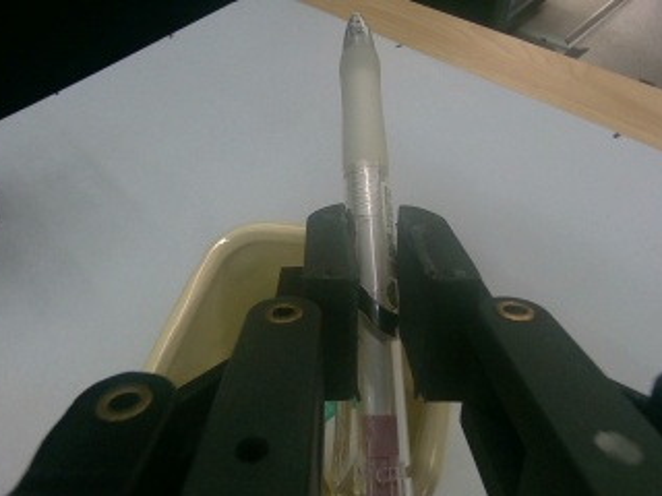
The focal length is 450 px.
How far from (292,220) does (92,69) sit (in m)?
0.38

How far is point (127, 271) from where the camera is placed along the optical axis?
11.03 inches

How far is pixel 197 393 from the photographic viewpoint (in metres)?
0.07

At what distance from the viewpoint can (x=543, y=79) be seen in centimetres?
39.1

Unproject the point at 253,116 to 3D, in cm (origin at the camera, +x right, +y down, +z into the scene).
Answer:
(-6.2, -10.5, 36.1)

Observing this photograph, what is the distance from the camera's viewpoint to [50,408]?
0.763 ft

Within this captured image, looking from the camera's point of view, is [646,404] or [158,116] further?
[158,116]

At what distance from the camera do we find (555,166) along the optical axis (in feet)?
0.98

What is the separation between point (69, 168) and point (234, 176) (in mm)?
133

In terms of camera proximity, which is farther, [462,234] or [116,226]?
[116,226]

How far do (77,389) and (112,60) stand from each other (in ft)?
1.39

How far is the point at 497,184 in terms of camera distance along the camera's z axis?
29.3cm

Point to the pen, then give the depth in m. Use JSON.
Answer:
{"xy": [365, 164], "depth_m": 0.099}

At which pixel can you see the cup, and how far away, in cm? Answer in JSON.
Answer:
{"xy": [214, 300], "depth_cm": 15.0}

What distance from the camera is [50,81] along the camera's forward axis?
19.57 inches

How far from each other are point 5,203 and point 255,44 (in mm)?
251

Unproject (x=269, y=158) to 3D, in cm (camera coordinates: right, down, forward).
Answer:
(-4.4, -6.6, 32.9)

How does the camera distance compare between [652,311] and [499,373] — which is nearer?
[499,373]

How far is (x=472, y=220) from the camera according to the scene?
27.8 cm
